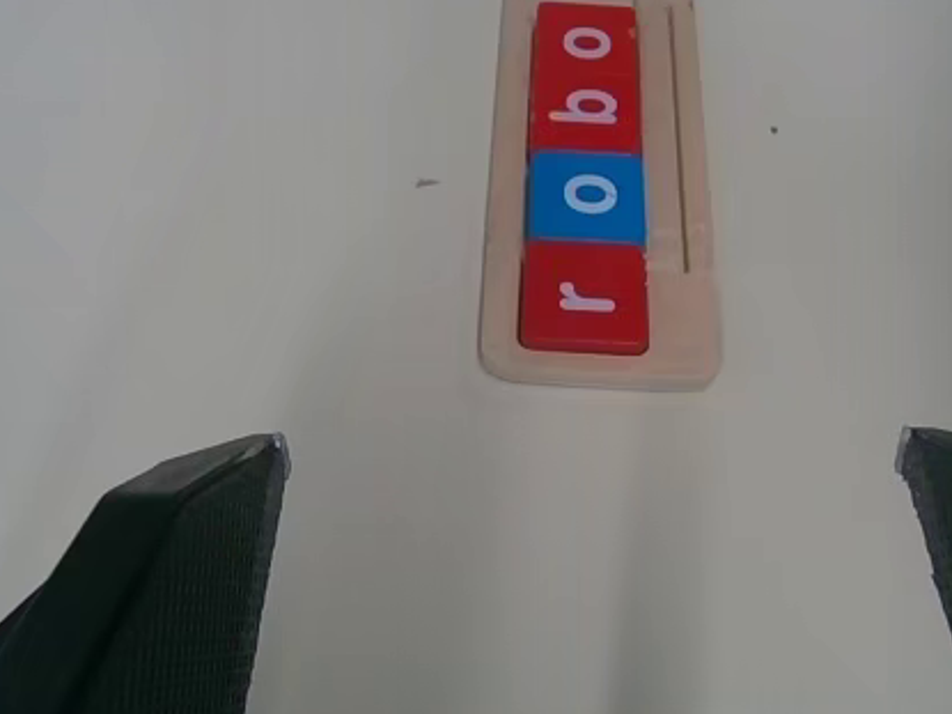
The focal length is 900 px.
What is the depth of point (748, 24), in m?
0.292
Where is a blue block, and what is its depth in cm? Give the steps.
Location: (583, 196)
Endpoints: (528, 194), (643, 201)
Apparent span = √((643 − 528)² + (201 − 194)²) = 115 px
Real span ≈ 3.1 cm
Depth = focal length × real span / apparent span = 900 × 3.1 / 115 = 24.3 cm
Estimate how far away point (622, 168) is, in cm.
24.7
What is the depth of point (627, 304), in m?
0.226
